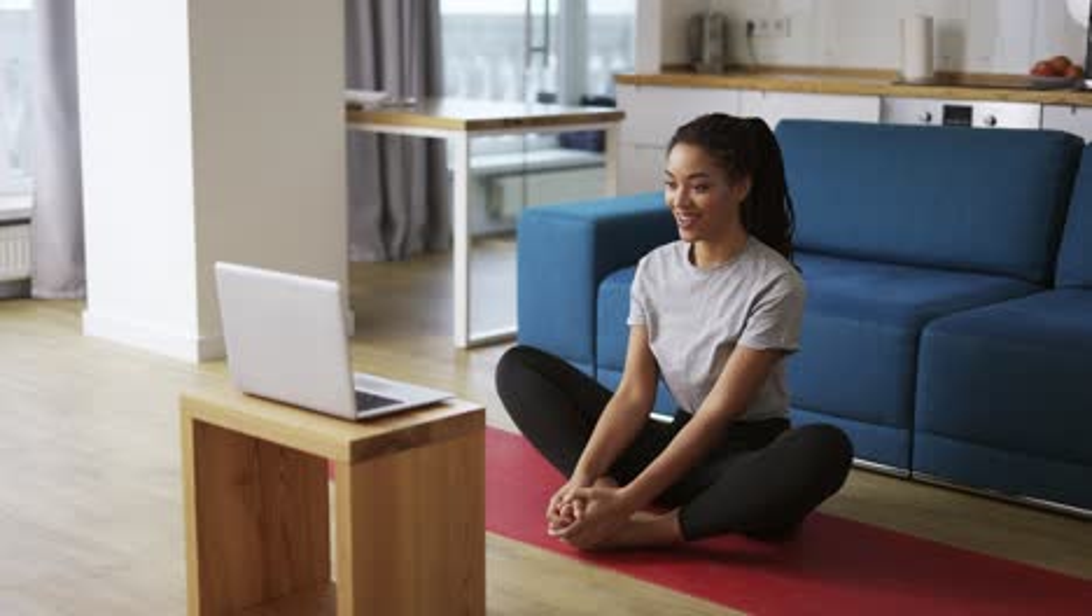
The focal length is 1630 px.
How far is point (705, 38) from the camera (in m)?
6.707
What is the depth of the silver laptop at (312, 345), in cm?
244.0
